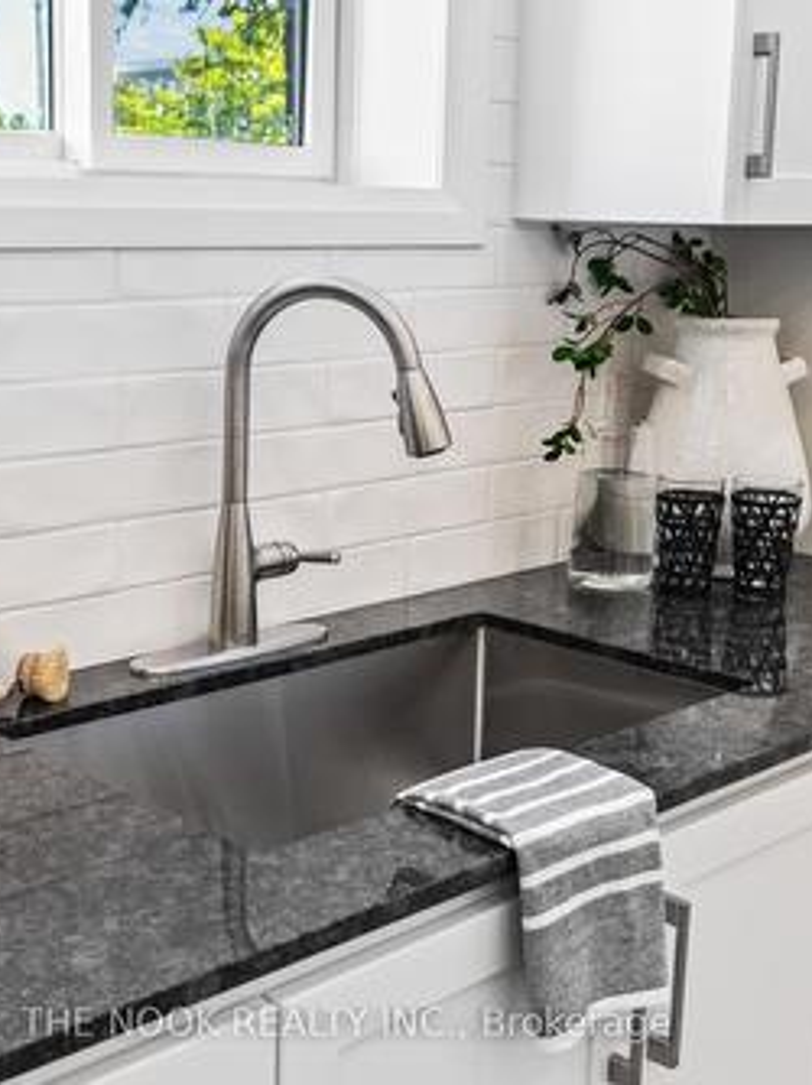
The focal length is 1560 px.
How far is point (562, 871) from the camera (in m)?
1.263
